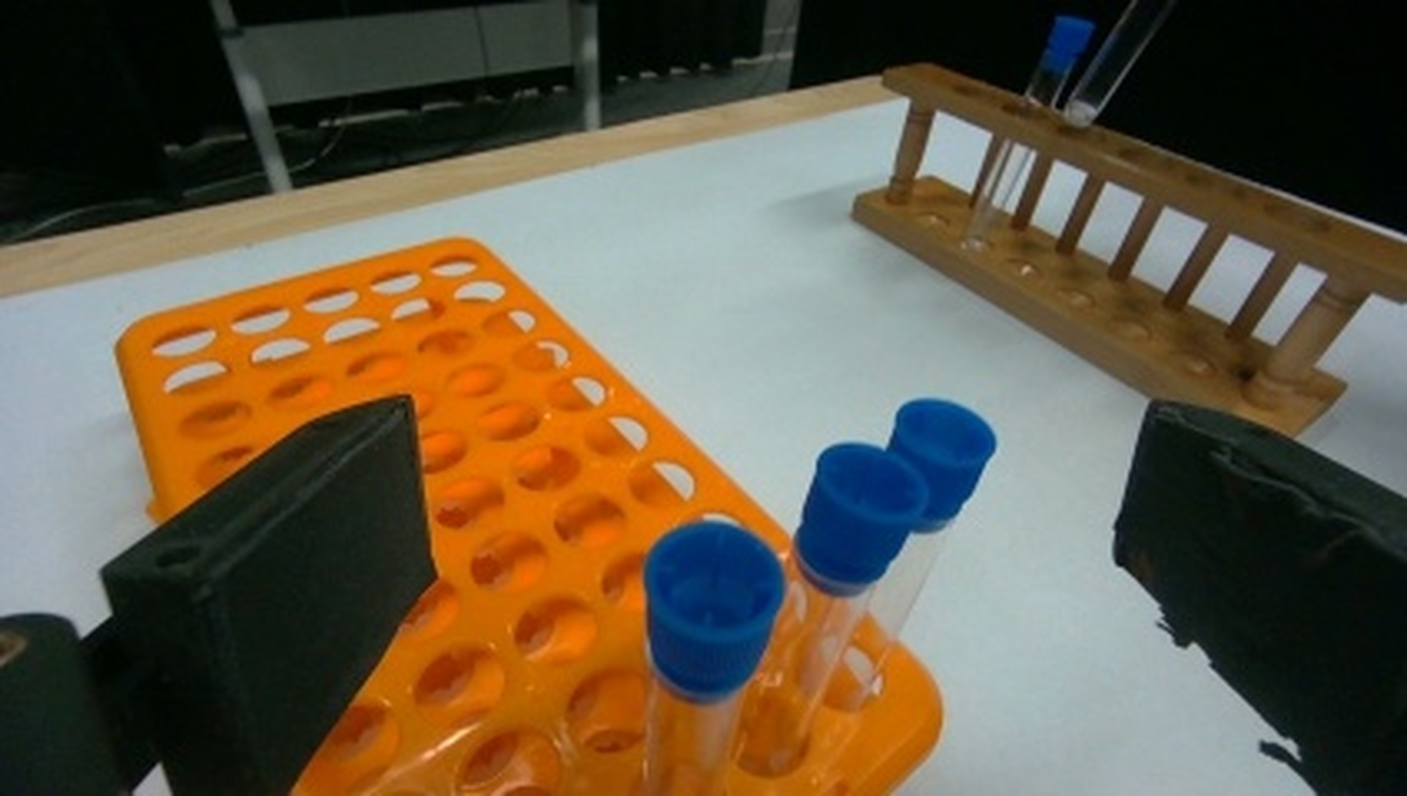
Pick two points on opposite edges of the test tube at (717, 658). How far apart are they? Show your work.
Real size ≈ 1.2 cm
Edge pixels: (652, 658), (758, 658)
Size in pixels = 758 − 652 = 106 px
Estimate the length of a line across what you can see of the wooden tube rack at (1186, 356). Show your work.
Real size ≈ 21.5 cm
Edge pixels: (894, 174), (1332, 339)
Size in pixels = √((1332 − 894)² + (339 − 174)²) = 468 px
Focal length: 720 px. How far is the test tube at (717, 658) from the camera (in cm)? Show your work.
Depth = focal length × real size ÷ size in pixels = 720 × 1.2 ÷ 106 = 8.2 cm
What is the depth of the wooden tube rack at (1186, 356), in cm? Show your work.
Depth = focal length × real size ÷ size in pixels = 720 × 21.5 ÷ 468 = 33.1 cm
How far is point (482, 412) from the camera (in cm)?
21.0
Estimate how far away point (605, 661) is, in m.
0.155
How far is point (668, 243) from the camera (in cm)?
39.0
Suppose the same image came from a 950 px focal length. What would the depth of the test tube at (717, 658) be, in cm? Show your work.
Depth = focal length × real size ÷ size in pixels = 950 × 1.2 ÷ 106 = 10.8 cm
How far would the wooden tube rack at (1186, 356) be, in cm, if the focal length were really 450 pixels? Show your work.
Depth = focal length × real size ÷ size in pixels = 450 × 21.5 ÷ 468 = 20.7 cm
